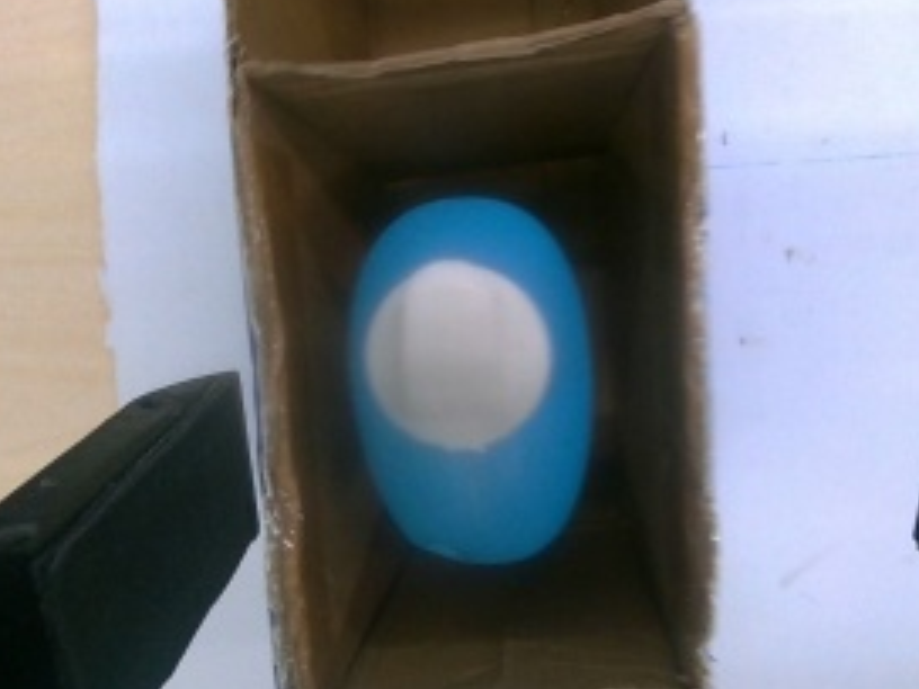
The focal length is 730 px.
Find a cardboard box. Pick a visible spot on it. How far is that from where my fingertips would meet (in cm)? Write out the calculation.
Where the fingertips would meet: pixel (577, 394), depth ≈ 11.2 cm
Cardboard box: pixel (457, 72), depth ≈ 16.1 cm
Forward = object depth − fingertip depth = 16.1 − 11.2 = 4.9 cm
Right of the fingertips ≈ -2.2 cm
Down from the fingertips ≈ -6.8 cm
Total distance = √(forward² + right² + down²) = √(4.9² + (-2.2)² + (-6.8)²) = 8.7 cm
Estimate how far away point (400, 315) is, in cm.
12.2
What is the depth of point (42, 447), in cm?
34.5
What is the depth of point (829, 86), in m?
0.31
